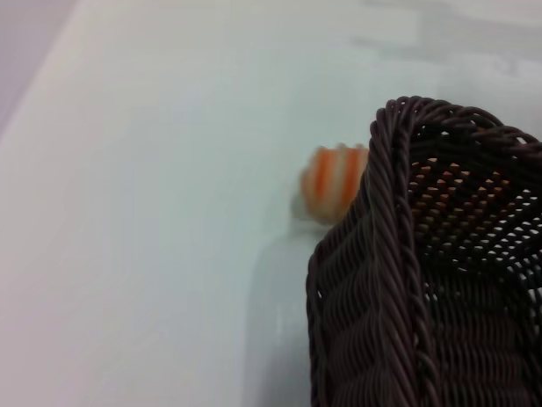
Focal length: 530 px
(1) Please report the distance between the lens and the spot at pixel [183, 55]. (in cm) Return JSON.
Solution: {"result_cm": 56.9}
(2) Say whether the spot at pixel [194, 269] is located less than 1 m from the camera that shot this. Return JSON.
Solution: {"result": true}
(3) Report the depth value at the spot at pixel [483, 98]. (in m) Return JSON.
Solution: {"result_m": 0.544}
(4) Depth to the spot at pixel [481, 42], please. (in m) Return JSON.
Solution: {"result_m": 0.589}
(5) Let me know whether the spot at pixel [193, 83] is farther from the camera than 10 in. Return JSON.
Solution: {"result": true}
